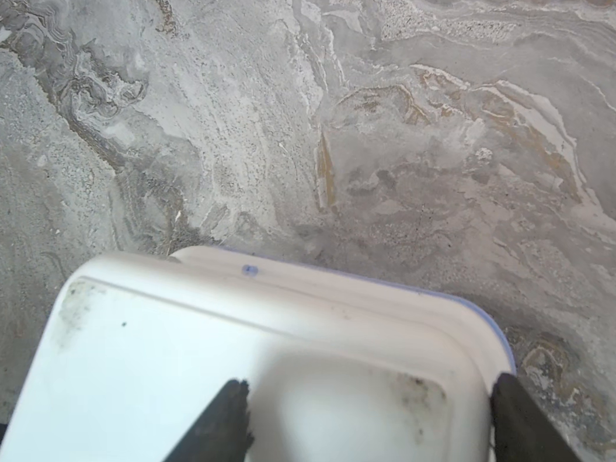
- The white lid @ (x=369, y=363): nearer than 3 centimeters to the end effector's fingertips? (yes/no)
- Yes.
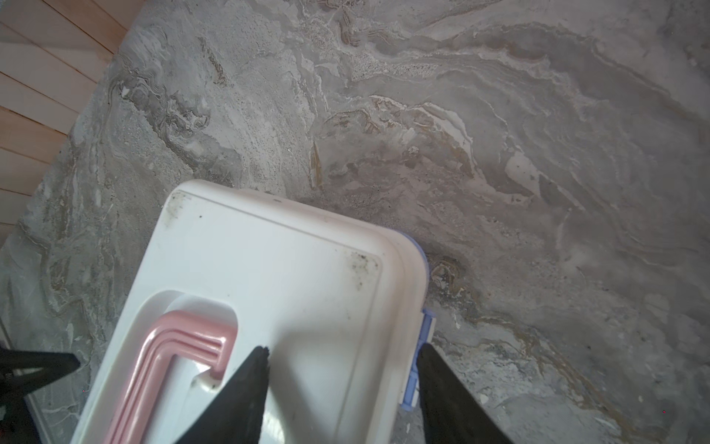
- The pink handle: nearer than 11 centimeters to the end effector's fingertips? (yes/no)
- Yes.
